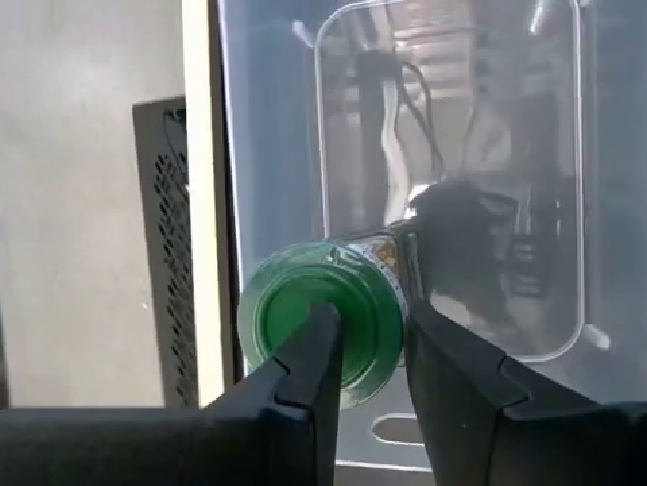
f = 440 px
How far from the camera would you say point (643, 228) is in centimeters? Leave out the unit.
17.9
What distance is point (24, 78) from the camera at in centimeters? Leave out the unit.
126.7
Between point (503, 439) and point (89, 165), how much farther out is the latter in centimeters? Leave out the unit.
115.7
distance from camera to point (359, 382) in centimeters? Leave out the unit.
10.2
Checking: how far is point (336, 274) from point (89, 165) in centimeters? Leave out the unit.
130.4
